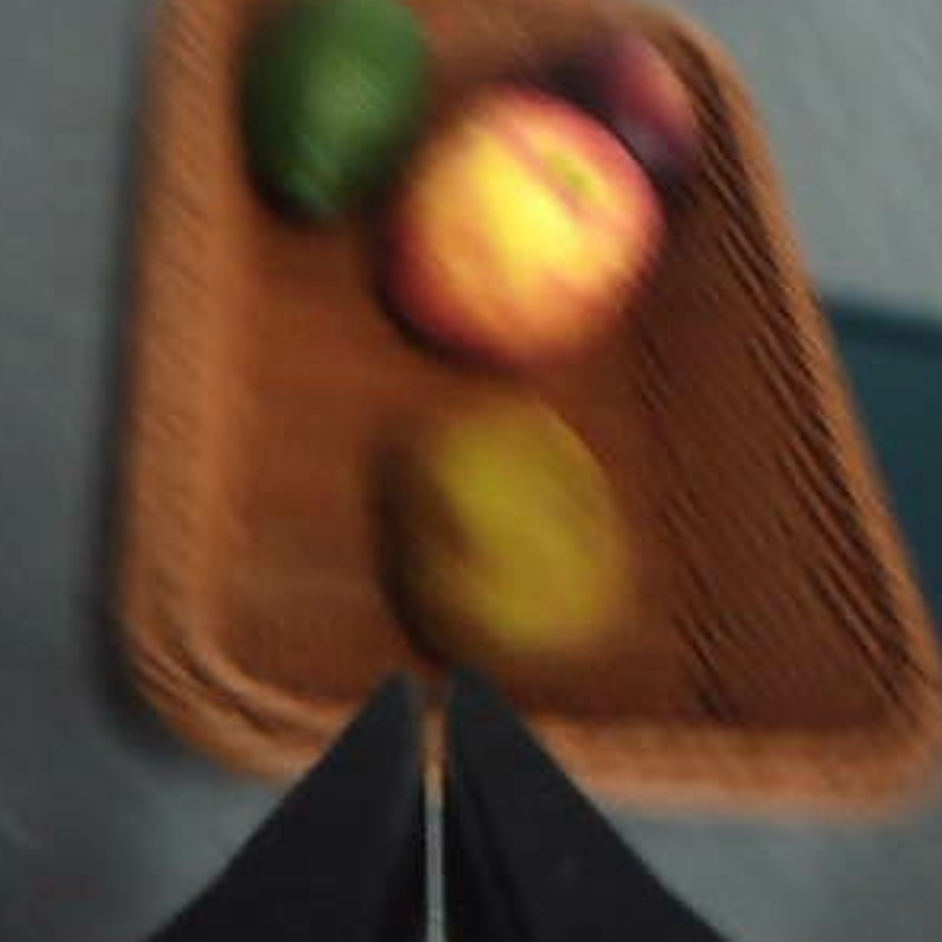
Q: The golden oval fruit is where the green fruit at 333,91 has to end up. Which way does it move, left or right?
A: Right.
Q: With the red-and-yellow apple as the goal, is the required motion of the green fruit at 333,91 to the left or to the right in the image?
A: Right.
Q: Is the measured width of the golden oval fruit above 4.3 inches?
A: No.
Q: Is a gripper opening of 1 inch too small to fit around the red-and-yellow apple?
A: Yes.
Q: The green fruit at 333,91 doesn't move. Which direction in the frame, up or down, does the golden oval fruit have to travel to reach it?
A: Up.
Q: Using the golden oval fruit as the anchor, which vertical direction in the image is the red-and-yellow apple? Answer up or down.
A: Up.
